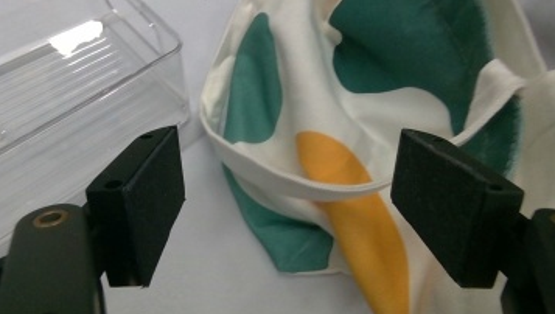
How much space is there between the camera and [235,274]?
225mm

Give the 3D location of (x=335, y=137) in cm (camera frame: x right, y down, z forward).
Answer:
(3.3, -1.1, 19.7)

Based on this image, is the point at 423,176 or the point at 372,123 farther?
the point at 372,123

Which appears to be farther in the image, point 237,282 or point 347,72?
point 347,72

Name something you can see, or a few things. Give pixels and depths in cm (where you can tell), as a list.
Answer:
- bag (370, 128)
- tray (45, 104): 26.8 cm

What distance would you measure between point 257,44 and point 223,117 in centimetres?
6.1

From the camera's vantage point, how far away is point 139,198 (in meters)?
0.076

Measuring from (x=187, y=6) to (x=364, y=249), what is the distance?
298mm

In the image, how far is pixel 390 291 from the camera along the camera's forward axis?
0.579ft

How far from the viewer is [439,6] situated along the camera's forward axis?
0.210 metres

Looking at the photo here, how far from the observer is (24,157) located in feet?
0.797

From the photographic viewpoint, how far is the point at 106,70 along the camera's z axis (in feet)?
0.959

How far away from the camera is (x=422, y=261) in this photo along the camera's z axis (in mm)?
190

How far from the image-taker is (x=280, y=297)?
0.726 feet

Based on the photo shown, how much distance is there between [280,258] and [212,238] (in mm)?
50

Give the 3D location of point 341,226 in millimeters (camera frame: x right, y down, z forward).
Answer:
(34, 37, 184)

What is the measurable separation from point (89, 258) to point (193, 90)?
0.251 m

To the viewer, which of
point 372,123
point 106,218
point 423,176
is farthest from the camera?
point 372,123
